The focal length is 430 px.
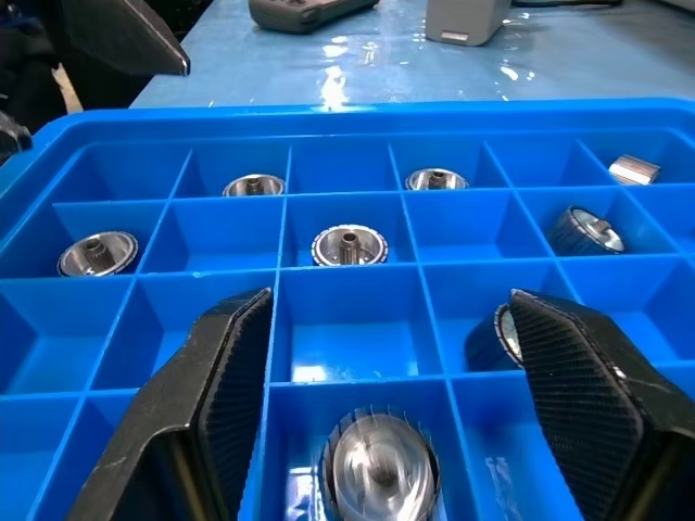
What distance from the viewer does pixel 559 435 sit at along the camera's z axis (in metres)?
0.080

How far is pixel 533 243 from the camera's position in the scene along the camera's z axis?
179 mm

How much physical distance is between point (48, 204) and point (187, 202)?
62mm

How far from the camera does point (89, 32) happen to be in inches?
5.42

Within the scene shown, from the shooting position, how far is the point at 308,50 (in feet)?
1.562

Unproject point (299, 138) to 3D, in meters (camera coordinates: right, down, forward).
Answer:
(-0.021, -0.066, 0.219)

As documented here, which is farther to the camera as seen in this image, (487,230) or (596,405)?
(487,230)

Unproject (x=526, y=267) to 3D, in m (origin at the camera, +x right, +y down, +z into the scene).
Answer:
(0.071, 0.001, 0.163)

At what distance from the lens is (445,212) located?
0.200 metres

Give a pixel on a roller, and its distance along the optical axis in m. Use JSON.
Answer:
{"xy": [376, 468], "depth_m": 0.116}

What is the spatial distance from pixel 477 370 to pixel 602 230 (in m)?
0.093

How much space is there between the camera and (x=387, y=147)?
0.224 meters

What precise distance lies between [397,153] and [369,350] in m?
0.110

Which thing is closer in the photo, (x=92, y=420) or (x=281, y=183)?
(x=92, y=420)

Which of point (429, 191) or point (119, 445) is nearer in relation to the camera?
point (119, 445)

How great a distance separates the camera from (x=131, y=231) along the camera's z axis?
0.636 ft

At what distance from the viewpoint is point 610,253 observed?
0.180 meters

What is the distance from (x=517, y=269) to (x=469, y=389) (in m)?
0.056
